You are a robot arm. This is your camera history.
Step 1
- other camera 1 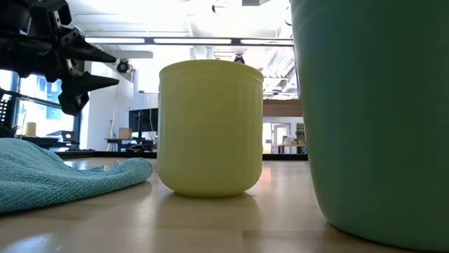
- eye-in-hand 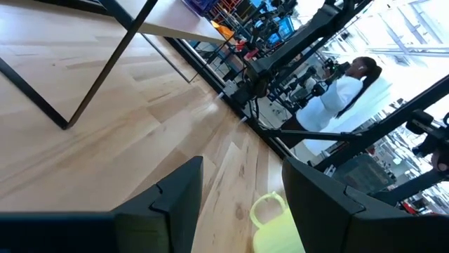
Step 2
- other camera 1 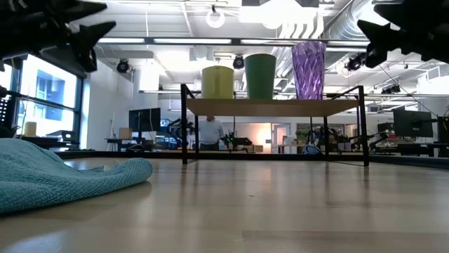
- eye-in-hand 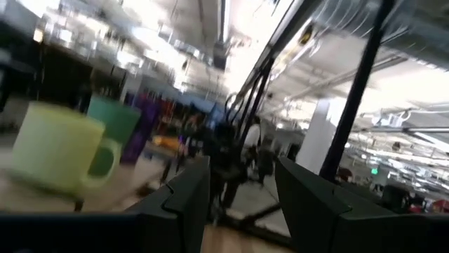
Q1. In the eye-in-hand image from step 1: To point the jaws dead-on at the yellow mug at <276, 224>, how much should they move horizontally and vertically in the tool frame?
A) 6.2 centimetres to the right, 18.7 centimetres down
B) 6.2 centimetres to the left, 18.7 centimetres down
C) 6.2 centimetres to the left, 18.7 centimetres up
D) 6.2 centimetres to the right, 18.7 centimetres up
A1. A) 6.2 centimetres to the right, 18.7 centimetres down

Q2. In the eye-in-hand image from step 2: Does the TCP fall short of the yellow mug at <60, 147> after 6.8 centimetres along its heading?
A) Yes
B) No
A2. A) Yes

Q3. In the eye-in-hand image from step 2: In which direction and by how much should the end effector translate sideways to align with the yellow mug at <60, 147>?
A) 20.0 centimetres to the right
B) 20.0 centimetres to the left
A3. B) 20.0 centimetres to the left

